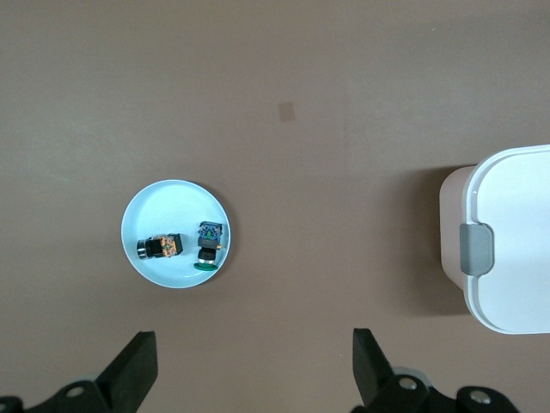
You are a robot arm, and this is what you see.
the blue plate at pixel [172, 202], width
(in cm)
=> 18.5 cm.
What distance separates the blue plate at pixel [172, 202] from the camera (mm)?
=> 565 mm.
